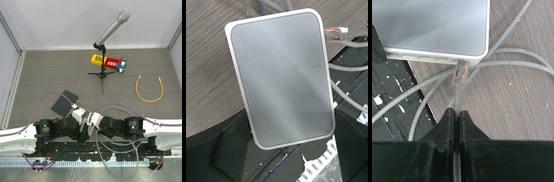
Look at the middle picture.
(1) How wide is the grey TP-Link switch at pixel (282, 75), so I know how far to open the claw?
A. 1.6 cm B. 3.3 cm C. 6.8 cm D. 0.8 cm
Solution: C. 6.8 cm
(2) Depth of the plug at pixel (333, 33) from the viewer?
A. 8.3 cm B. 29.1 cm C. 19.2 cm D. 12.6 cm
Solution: D. 12.6 cm
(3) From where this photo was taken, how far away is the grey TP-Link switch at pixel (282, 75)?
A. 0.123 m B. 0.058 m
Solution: A. 0.123 m
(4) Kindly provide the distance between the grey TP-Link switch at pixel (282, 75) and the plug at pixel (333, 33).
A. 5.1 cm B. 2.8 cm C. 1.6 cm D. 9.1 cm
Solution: A. 5.1 cm
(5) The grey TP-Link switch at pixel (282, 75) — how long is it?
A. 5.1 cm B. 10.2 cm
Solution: B. 10.2 cm
